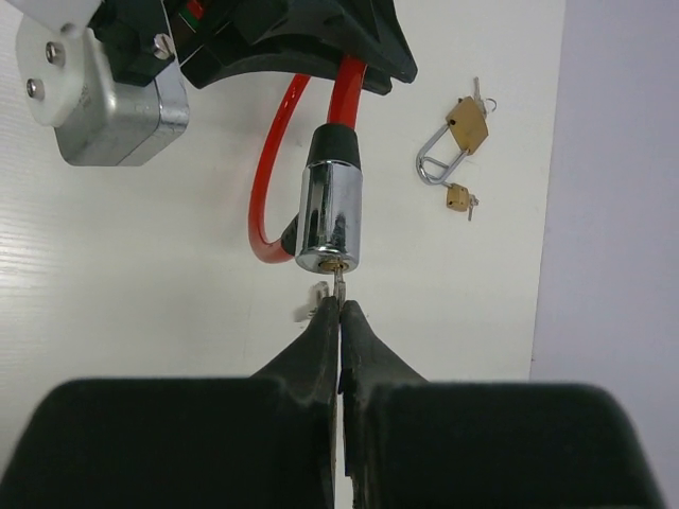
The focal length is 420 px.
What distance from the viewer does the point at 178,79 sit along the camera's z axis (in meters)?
0.115

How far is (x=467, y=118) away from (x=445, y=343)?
0.905 feet

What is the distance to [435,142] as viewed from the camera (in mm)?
487

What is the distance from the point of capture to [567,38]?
2.102 feet

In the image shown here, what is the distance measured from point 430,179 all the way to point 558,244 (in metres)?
0.267

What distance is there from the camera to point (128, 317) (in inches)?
12.25

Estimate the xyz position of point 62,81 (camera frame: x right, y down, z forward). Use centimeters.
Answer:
(-7.0, -4.5, 10.3)

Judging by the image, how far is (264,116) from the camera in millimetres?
368

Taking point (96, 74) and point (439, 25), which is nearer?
point (96, 74)

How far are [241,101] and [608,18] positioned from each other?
56.7 centimetres

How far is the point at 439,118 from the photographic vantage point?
49.5cm

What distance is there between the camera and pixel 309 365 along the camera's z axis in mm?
88

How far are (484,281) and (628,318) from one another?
0.186 meters

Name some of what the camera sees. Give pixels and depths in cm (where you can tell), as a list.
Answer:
- small key (340, 284)
- chrome cylinder (332, 212): 15.2 cm

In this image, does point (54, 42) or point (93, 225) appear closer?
point (54, 42)

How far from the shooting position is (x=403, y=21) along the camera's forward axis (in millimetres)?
458

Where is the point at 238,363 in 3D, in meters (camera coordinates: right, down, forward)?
(-0.092, 0.091, 0.362)

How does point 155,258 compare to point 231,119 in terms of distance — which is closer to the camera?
point 155,258
